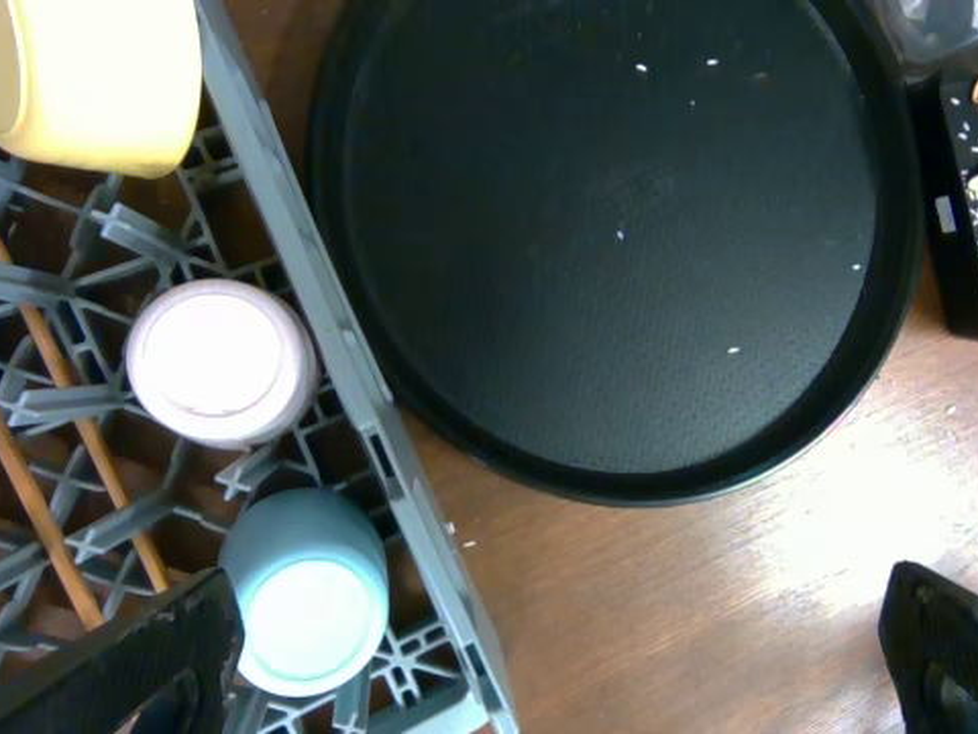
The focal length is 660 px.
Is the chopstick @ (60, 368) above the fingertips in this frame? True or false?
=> True.
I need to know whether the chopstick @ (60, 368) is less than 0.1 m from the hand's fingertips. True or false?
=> False.
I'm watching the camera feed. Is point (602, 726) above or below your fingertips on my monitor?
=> Below.
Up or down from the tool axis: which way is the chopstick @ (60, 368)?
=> Down.
